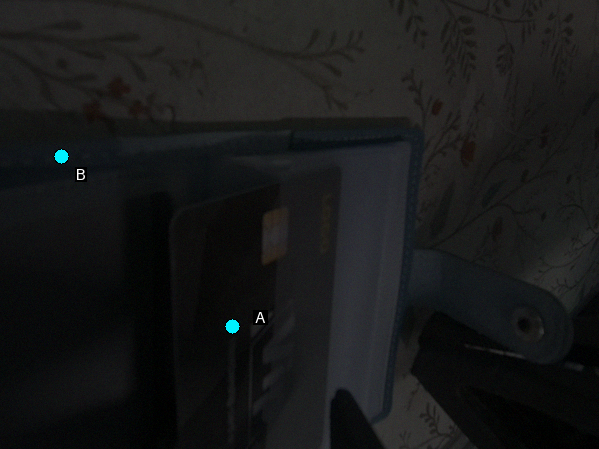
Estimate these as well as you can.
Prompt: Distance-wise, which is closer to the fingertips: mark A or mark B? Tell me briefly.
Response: The nearer one: mark A.

